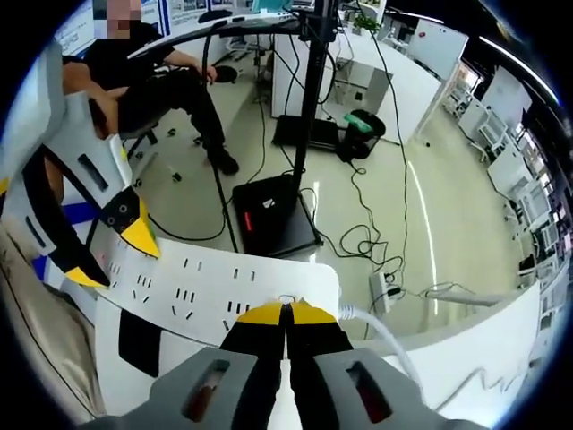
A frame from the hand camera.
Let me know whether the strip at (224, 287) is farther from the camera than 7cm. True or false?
true

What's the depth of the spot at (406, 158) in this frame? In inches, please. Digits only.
52.8

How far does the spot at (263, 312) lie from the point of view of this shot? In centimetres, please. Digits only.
9.1

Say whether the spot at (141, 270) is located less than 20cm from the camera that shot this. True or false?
true

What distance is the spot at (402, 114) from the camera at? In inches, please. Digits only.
44.1

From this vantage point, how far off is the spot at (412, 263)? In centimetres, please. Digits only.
91.2

